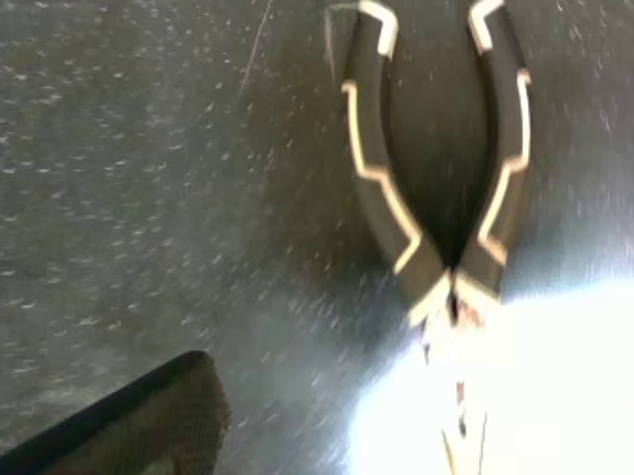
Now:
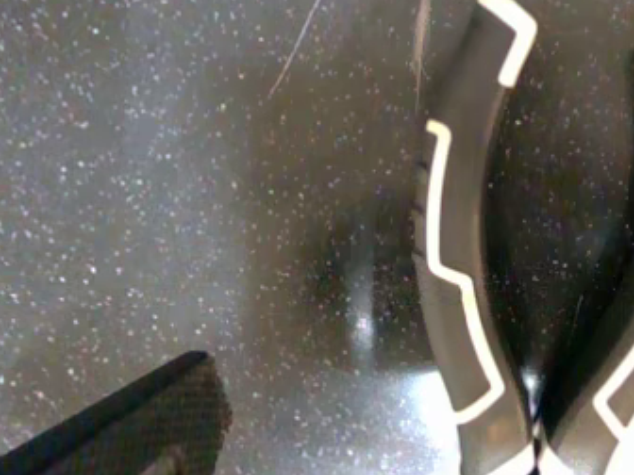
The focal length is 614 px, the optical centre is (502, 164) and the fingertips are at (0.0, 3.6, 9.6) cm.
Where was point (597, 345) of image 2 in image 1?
[476, 208]
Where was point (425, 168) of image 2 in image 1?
[344, 113]
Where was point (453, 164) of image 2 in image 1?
[361, 106]
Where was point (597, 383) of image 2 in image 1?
[478, 227]
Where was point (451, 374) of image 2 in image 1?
[385, 239]
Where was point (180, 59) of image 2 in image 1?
[176, 83]
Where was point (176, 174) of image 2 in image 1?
[185, 157]
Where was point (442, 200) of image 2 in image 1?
[358, 128]
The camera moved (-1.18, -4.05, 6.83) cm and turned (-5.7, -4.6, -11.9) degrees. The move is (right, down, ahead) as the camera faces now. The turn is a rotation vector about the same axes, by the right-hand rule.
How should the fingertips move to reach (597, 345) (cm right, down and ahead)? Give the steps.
Same point in image 1: (476, 208)
Lens distortion: small
Without the rotation = (476, 208) rotated by (5.7, 4.6, 11.9) degrees = (523, 146)
Parallax in y = 146 - 345 = -199 px
Pixels from centre = 146 - 164 = -18 px
Depth = (focal length * move down - pixels from centre * move ahead) / parallax = (614 * (-4.05) - (-18) * 6.83) / (-199) = (-2486.7 - (-122.94)) / (-199) = -2363.76 / (-199) = 11.9 cm
Right of the camera = (x - centre x) * depth / focal length = (597 - 502) * 11.9 / 614 = 1.8 cm
Down from the camera = (y - centre y) * depth / focal length = (345 - 164) * 11.9 / 614 = 3.5 cm
Offset = (right, down, depth) - fingertips = (1.8, 3.5, 11.9) - (0.0, 3.6, 9.6) = (1.8, -0.1, 2.3) cm
If I closed now, would that point be between the fingertips? no
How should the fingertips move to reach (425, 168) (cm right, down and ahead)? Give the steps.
Same point in image 1: (344, 113)
Lens distortion: small
Without the rotation = (344, 113) rotated by (5.7, 4.6, 11.9) degrees = (413, 26)
Parallax in y = 26 - 168 = -142 px
Pixels from centre = 26 - 164 = -138 px
Depth = (focal length * move down - pixels from centre * move ahead) / parallax = (614 * (-4.05) - (-138) * 6.83) / (-142) = (-2486.7 - (-942.54)) / (-142) = -1544.16 / (-142) = 10.9 cm
Right of the camera = (x - centre x) * depth / focal length = (425 - 502) * 10.9 / 614 = -1.4 cm
Down from the camera = (y - centre y) * depth / focal length = (168 - 164) * 10.9 / 614 = 0.1 cm
Offset = (right, down, depth) - fingertips = (-1.4, 0.1, 10.9) - (0.0, 3.6, 9.6) = (-1.4, -3.5, 1.3) cm
If I closed now, would that point be between the fingertips? no
